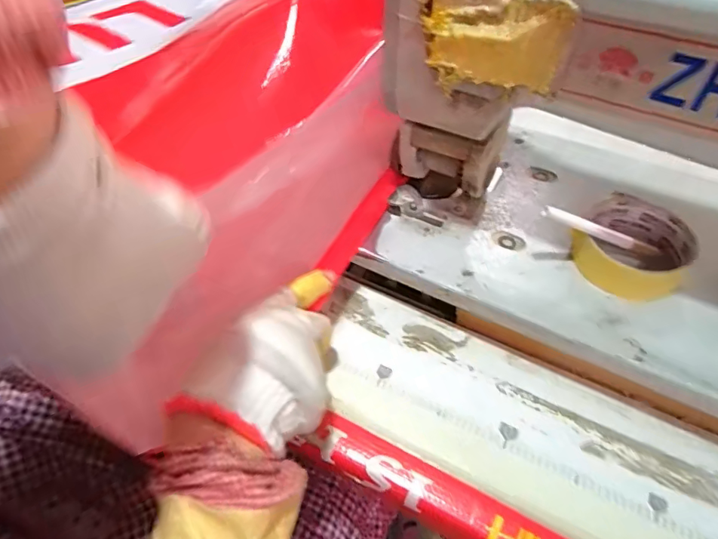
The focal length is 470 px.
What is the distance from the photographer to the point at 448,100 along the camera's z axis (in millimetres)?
326

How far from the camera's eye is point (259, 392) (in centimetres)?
26.9

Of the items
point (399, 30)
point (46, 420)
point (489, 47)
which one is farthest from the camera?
point (46, 420)

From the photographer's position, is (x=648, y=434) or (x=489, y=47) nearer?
(x=489, y=47)

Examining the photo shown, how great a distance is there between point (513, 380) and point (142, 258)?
29.7cm

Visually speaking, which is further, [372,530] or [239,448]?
[372,530]

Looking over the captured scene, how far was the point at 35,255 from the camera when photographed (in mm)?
120

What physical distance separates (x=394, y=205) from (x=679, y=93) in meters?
0.22

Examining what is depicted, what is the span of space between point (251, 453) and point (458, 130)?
255 millimetres

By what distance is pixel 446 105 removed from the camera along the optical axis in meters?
0.33

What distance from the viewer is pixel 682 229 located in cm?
35.9

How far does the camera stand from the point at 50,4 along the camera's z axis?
0.11 metres

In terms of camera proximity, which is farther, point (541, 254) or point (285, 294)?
point (541, 254)

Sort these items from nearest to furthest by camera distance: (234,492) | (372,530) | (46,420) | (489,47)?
(234,492)
(489,47)
(46,420)
(372,530)

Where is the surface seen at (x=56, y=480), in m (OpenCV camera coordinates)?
(-0.255, 0.178, 0.399)

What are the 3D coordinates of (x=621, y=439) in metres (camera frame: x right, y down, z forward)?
(0.189, 0.122, 0.339)

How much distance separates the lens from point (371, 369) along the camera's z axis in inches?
14.81

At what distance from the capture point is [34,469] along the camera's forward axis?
1.305 ft

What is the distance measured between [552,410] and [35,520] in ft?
1.41

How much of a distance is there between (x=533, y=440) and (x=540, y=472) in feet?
0.07

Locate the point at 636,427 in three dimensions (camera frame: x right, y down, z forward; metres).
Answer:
(0.202, 0.115, 0.344)

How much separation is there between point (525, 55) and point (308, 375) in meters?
0.23

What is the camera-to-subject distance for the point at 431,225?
40.6 cm
